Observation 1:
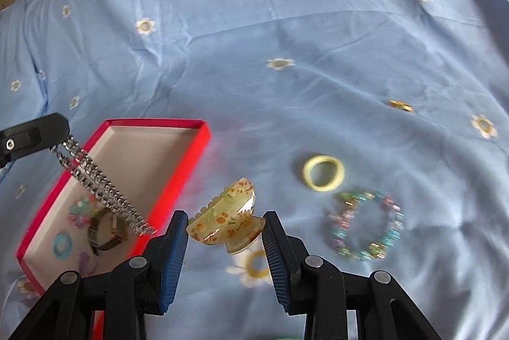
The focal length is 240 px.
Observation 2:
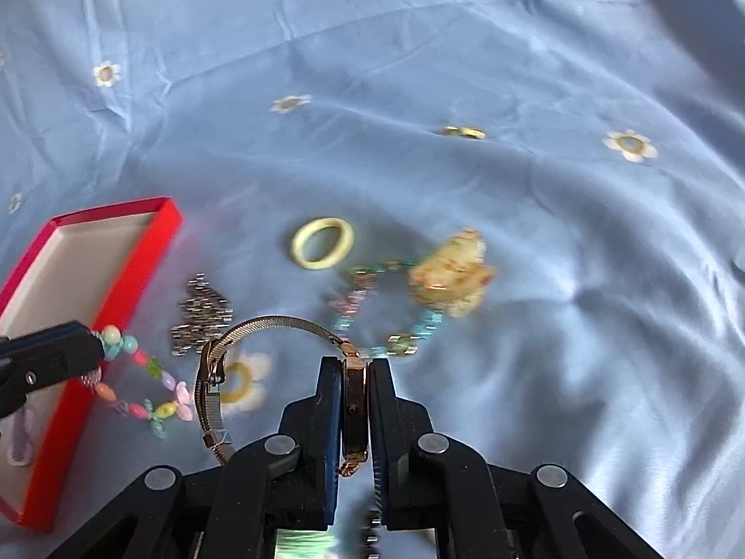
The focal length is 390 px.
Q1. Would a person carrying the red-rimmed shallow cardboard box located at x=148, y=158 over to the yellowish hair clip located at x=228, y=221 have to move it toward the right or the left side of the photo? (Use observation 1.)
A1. right

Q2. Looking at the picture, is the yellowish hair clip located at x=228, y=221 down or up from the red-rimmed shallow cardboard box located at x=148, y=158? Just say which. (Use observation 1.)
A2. down

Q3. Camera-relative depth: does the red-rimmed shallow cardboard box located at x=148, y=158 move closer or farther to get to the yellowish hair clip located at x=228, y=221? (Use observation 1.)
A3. closer

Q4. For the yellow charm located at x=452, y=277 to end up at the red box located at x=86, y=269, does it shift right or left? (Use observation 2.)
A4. left

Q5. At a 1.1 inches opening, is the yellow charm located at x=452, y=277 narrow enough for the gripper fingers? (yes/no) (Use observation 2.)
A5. No.

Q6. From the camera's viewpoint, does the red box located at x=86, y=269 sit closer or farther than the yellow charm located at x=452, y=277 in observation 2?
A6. farther

